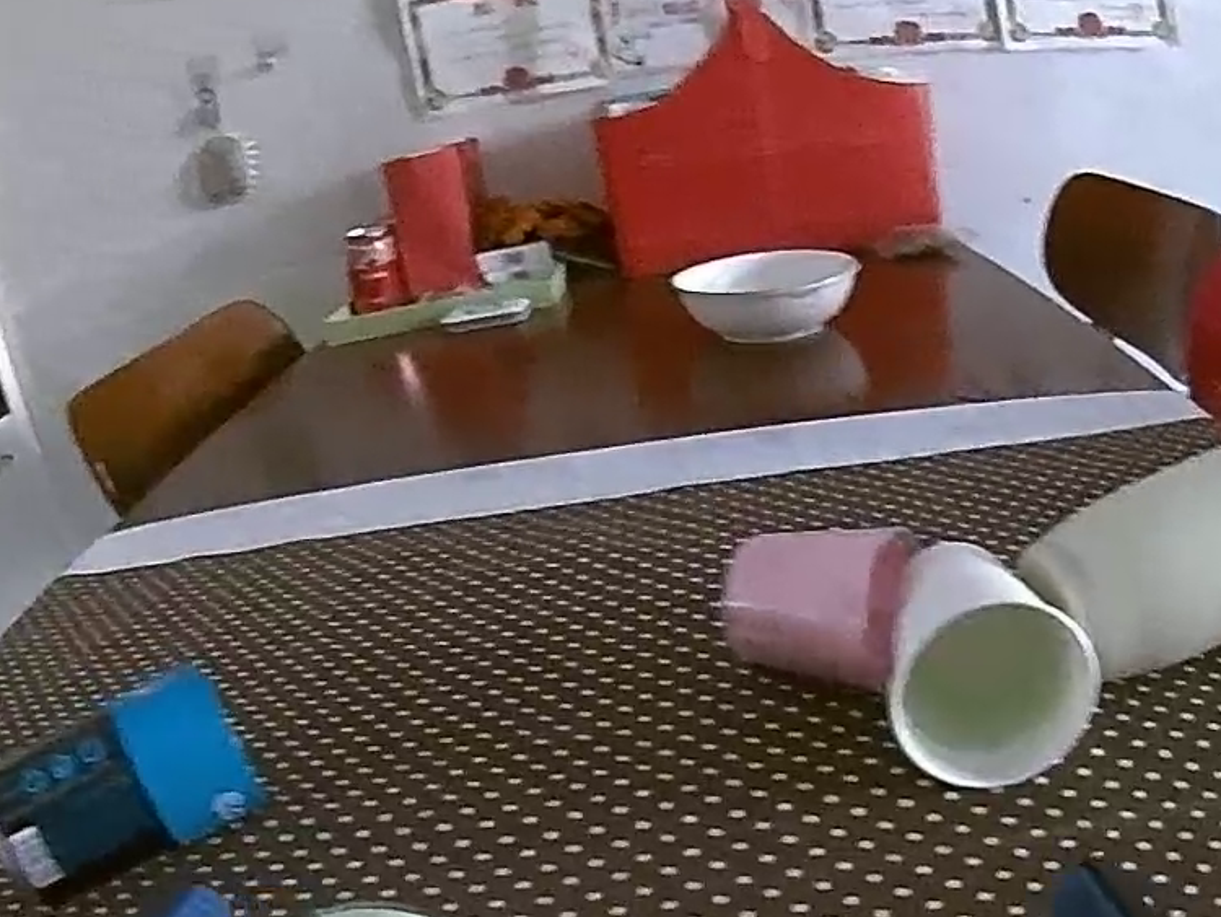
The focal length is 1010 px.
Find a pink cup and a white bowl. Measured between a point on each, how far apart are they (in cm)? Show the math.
Pink cup: at (811, 603), depth ≈ 39.6 cm
White bowl: at (738, 316), depth ≈ 87.0 cm
Difference in the image plane ≈ 24.9 cm
Depth difference = 87.0 - 39.6 = 47.4 cm
Straight-line distance = sqrt(difference in the image plane^2 + depth difference^2) = sqrt(24.9^2 + 47.4^2) = 53.5 cm
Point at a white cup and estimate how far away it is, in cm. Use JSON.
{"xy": [992, 691], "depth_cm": 35.8}
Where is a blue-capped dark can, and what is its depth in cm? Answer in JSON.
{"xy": [150, 771], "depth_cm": 35.7}
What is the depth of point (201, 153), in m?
1.339
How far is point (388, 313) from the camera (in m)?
1.171
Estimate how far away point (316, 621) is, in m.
0.551
